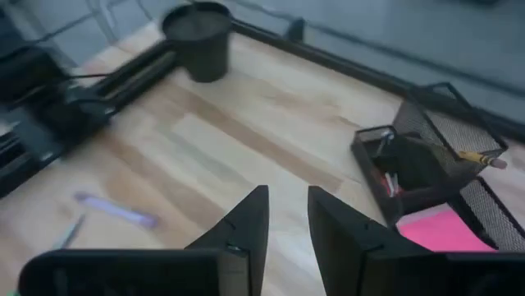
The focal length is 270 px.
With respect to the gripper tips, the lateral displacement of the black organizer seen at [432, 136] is 17.6 cm to the right.
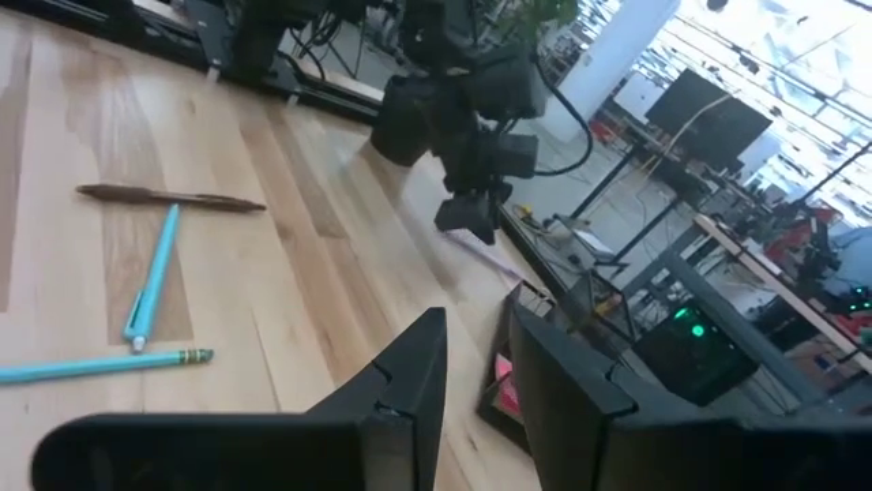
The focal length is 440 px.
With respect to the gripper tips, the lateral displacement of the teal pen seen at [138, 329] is 19.2 cm to the left.
